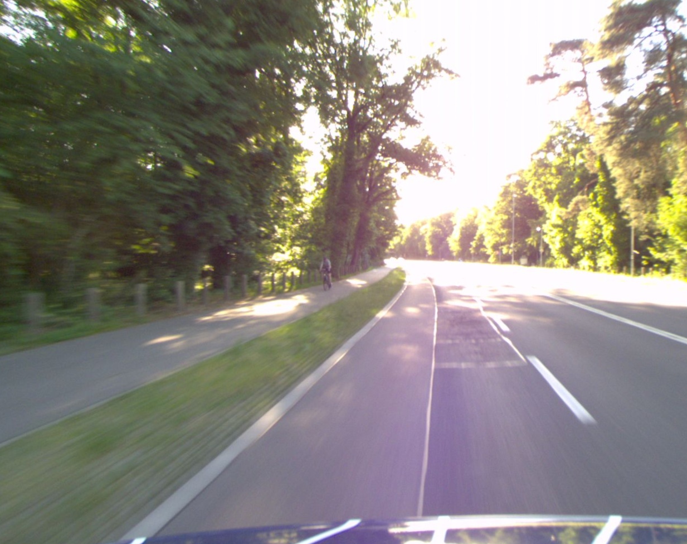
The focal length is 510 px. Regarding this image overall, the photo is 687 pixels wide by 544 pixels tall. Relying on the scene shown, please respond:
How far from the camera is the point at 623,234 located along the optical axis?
3760cm

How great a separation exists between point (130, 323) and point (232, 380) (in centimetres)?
660

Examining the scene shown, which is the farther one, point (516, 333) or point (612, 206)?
point (612, 206)

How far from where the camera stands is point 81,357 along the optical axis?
9.63m

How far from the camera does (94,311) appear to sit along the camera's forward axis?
11983mm

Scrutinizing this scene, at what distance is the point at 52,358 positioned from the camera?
9.57 m

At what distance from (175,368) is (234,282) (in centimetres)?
1362

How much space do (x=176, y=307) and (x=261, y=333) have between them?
4.12 meters

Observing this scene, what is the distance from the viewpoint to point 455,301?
1863 centimetres

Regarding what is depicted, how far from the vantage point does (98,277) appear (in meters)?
13.7

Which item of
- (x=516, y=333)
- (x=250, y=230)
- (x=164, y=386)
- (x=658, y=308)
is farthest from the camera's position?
(x=250, y=230)

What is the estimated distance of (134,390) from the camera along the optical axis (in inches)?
289

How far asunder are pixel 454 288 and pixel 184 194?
14218mm

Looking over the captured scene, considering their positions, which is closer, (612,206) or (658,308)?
(658,308)

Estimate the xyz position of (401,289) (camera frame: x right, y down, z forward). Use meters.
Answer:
(3.35, 0.92, 27.14)

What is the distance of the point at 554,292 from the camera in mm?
19925

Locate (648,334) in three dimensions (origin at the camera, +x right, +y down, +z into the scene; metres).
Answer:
(6.14, 1.26, 9.18)

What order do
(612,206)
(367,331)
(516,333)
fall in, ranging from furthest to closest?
(612,206)
(367,331)
(516,333)

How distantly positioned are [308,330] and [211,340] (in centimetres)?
213

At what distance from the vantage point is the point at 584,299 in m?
16.7

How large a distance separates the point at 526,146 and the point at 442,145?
37976mm

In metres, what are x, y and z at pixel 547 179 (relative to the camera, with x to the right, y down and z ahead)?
(26.44, -11.82, 61.02)

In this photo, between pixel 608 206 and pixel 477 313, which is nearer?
pixel 477 313
